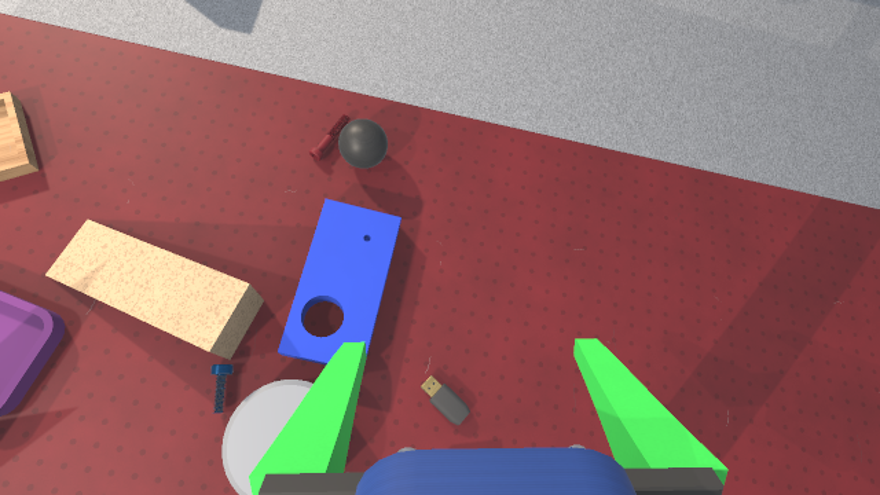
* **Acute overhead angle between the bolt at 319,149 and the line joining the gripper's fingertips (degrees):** 58°
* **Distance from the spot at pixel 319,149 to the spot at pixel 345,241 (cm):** 9.4 cm
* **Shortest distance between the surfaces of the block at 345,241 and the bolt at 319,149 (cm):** 4.5 cm
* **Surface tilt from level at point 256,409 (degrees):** 0°
